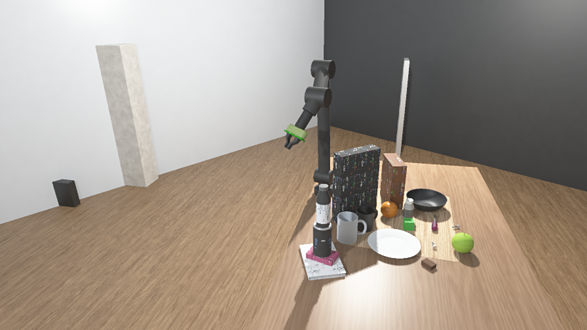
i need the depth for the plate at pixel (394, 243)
144 centimeters
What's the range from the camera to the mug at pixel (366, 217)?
149 centimeters
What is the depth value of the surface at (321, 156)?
174 centimeters
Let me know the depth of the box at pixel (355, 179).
152 centimeters
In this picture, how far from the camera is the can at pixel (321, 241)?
128 centimeters
